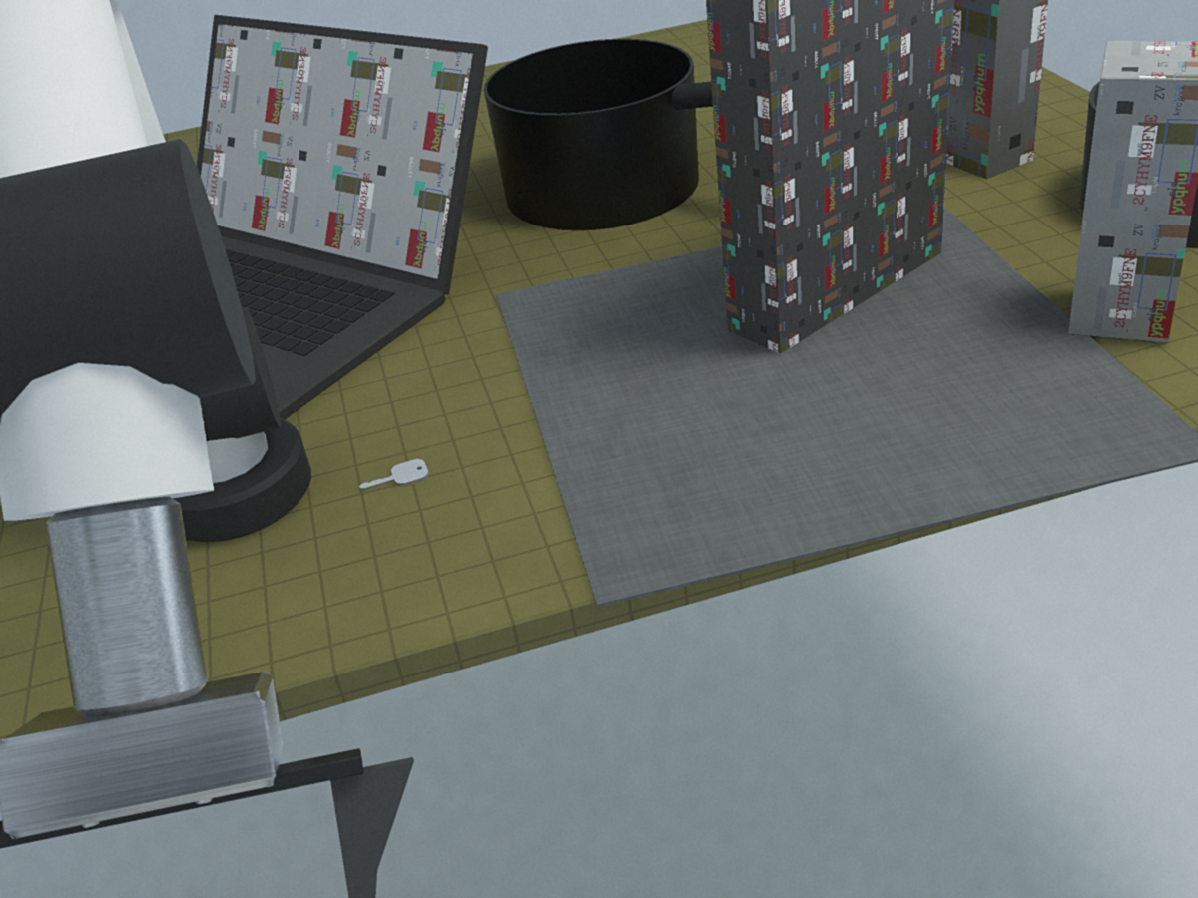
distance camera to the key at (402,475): 86.3 centimeters
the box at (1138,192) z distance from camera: 82.9 centimeters
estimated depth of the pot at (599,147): 109.9 centimeters
